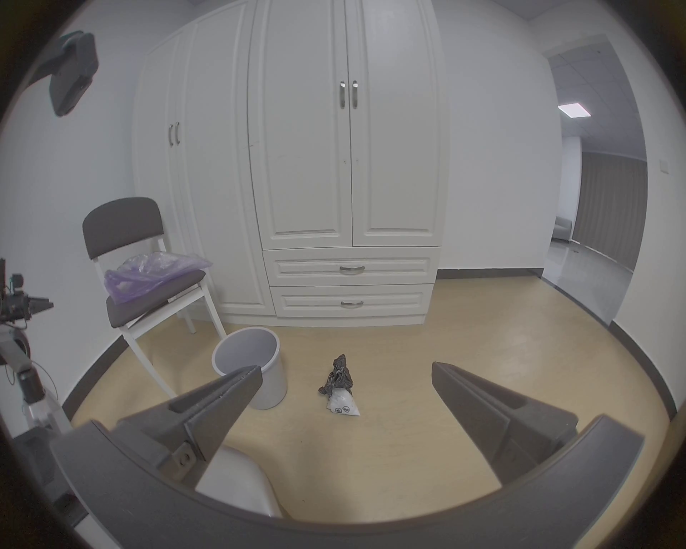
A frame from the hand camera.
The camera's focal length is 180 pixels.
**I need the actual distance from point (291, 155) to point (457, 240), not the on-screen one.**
Measured in 3D, the distance from point (291, 155) to point (457, 240) is 51.6 in.

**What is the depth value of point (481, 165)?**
The camera is separated from point (481, 165) by 41.3 in.

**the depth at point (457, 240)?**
The distance between the lens and point (457, 240) is 51.7 in.

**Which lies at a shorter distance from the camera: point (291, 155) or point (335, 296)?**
Of the two, point (291, 155) and point (335, 296), the one nearest the camera is point (291, 155).

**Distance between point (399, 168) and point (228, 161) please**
Measured point to point, point (399, 168) and point (228, 161) are 27.1 in apart.

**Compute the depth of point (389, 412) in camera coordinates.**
Looking through the camera, point (389, 412) is about 21.6 in away.

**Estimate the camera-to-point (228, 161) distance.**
From the viewpoint of this photo, point (228, 161) is 24.0 in away.

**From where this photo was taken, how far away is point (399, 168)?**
The camera is separated from point (399, 168) by 24.9 in.

